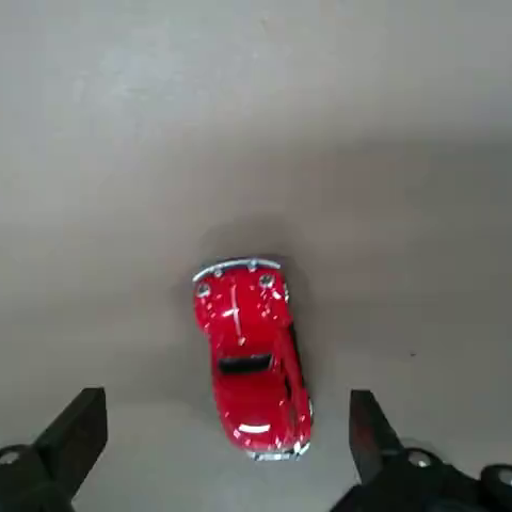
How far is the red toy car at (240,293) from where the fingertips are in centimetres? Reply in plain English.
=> The fingertips are 5.1 cm from the red toy car at (240,293).
